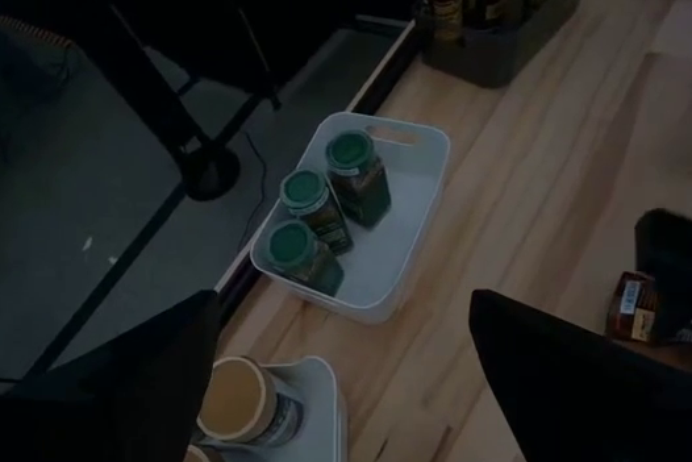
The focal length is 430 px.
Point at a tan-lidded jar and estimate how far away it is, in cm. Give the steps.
Pixel: (253, 410)
Edge pixels: (242, 442), (264, 370)
Apparent size = √((264 - 242)² + (442 - 370)²) = 75 px
True size ≈ 5.1 cm
Depth = focal length · true size / apparent size = 430 · 5.1 / 75 = 29.2 cm
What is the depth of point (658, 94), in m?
0.453
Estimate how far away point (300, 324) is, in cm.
44.1
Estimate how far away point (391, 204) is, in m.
0.471
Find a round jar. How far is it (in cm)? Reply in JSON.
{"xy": [305, 195], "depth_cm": 37.9}
